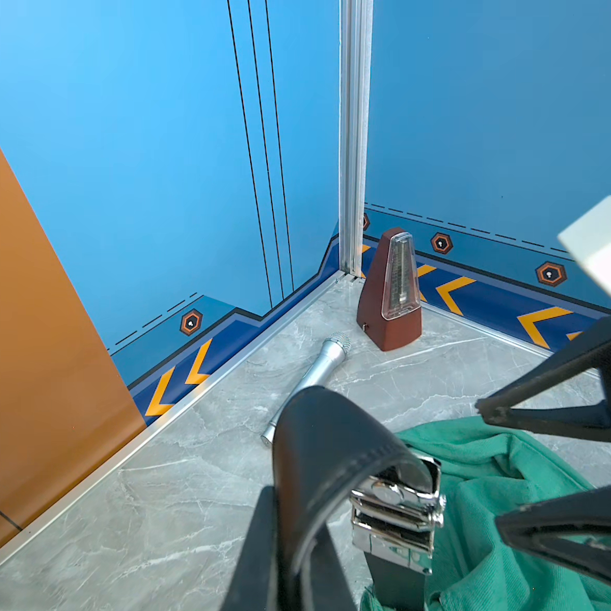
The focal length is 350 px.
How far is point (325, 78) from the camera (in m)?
0.657
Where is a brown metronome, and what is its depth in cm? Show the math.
Pixel: (388, 316)
Opposite edges: (382, 235), (391, 349)
Apparent span = sqrt((391 - 382)^2 + (349 - 235)^2) = 114 px
Actual span ≈ 20.2 cm
Depth = focal length * actual span / apparent span = 350 * 20.2 / 114 = 62.0 cm
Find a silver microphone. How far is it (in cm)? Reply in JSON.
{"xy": [336, 347], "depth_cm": 62.5}
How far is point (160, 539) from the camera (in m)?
0.451
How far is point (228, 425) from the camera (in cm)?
57.1
